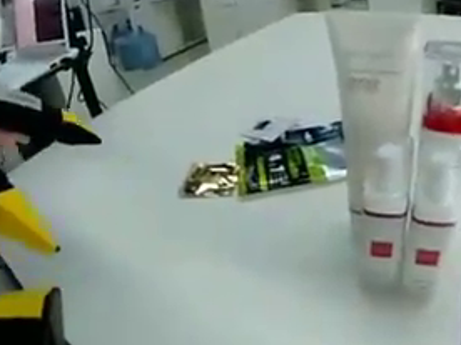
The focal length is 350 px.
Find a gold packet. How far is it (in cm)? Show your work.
Position in the image: (207, 177)
Opposite edges: (183, 181), (238, 178)
Apparent size = √((238 - 183)² + (181 - 178)²) = 55 px
Physical size ≈ 6.5 cm
Distance = focal length · physical size / apparent size = 350 · 6.5 / 55 = 41.4 cm
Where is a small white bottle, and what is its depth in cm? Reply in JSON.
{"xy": [386, 189], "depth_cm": 18.7}
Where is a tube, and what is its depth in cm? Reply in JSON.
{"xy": [374, 44], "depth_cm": 20.1}
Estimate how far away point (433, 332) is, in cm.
18.8
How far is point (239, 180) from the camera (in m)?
0.384
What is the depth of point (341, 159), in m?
0.387
